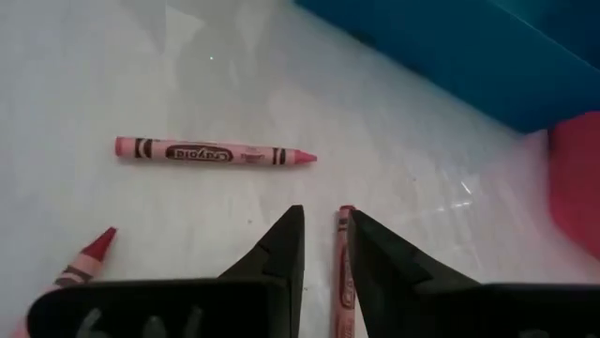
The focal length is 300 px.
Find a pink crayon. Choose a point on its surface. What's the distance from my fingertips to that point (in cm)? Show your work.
Where the fingertips would meet: at (331, 222), depth ≈ 10.9 cm
Pink crayon: at (132, 148), depth ≈ 12.5 cm
Ahead = object depth - fingertip depth = 12.5 - 10.9 = 1.6 cm
Right of the fingertips ≈ -8.1 cm
Down from the fingertips ≈ -2.7 cm
Distance = √(ahead² + right² + down²) = √(1.6² + (-8.1)² + (-2.7)²) = 8.7 cm
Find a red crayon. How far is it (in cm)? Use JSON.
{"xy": [80, 271], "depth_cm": 10.2}
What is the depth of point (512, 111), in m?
0.244
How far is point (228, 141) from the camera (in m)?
0.150
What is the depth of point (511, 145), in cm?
23.9
